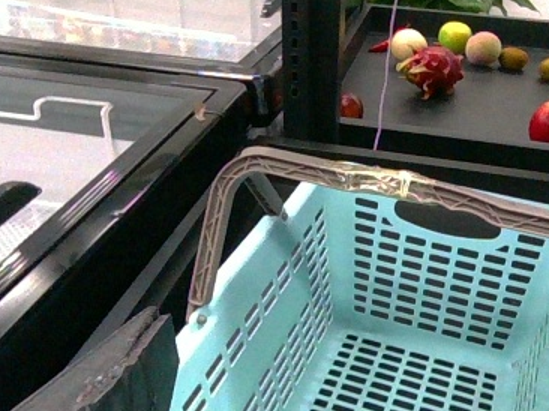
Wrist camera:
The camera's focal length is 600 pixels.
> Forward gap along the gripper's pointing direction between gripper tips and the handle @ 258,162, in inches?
12.0
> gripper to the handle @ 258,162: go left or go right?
left
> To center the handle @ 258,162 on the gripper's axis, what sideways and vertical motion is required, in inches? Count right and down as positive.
(-3.0, 4.5)
